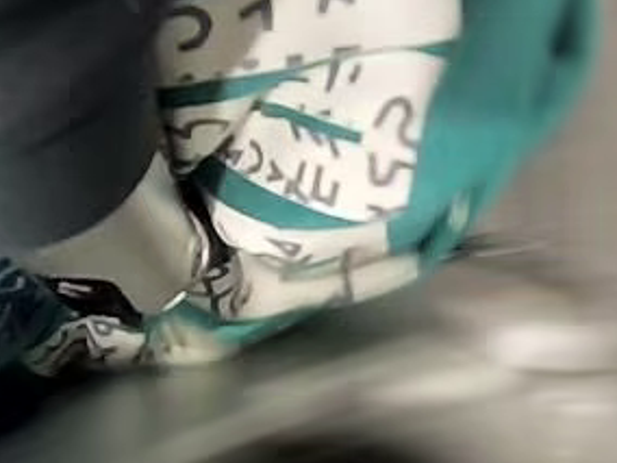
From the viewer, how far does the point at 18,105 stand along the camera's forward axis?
6.1cm

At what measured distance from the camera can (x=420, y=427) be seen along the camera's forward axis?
0.144 meters

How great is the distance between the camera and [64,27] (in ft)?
0.192

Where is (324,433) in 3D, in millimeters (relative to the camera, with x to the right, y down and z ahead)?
(2, 39, 133)

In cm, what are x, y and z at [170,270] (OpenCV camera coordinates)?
(-2.1, 0.6, 9.8)

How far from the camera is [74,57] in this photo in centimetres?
6.1

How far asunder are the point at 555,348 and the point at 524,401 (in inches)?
0.51

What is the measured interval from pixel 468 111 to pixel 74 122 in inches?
2.41

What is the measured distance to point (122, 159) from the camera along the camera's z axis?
7.8 cm

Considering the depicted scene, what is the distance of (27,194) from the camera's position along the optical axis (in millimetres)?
74

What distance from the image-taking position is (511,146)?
0.380 ft

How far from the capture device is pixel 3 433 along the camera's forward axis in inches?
4.72

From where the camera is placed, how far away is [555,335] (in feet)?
0.495

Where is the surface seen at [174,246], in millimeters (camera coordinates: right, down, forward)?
(-20, 2, 95)
